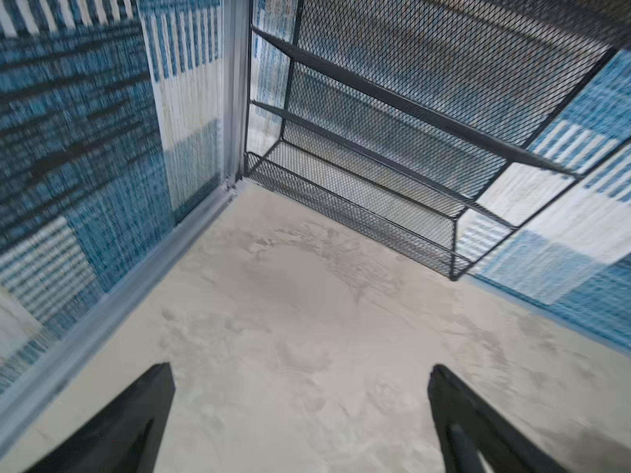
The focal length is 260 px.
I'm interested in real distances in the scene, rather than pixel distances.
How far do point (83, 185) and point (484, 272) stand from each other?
614mm

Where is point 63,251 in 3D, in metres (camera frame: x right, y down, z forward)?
(-0.268, 0.015, 0.264)

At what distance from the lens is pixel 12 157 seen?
0.192 m

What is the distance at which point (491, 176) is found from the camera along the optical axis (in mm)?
403

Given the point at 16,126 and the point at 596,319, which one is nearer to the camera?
the point at 16,126

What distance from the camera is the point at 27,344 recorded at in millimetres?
267

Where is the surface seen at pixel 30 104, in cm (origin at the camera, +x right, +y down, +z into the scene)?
(-22.3, -9.7, 18.9)

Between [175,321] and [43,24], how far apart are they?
0.912 ft

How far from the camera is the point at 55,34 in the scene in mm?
187

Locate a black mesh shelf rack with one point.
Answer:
(385, 135)

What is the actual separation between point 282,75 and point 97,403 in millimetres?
437

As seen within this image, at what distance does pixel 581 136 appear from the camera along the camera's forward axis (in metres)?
0.351

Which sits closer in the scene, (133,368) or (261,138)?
(133,368)

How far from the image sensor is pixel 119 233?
1.089 ft

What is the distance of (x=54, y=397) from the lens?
0.785 feet

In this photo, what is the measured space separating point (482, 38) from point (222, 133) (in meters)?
0.398

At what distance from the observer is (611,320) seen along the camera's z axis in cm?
49.0

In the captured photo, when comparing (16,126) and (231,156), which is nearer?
(16,126)
